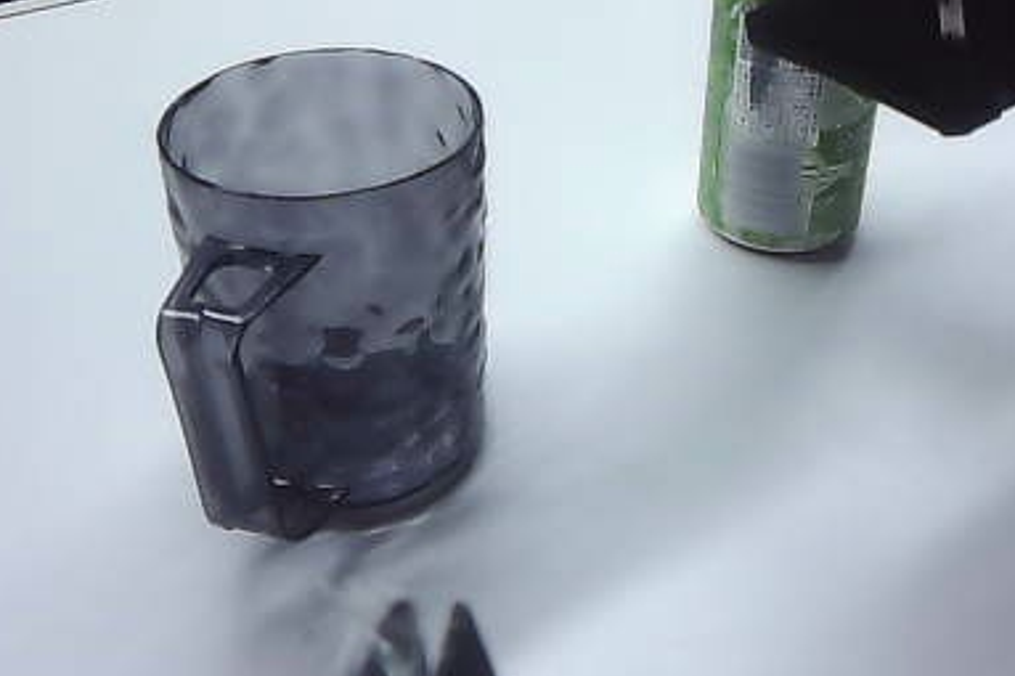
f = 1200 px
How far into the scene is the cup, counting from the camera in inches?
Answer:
10.1 inches.
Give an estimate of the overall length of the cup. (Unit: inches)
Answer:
4.6 inches.
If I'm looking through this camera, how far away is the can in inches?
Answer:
15.0 inches.
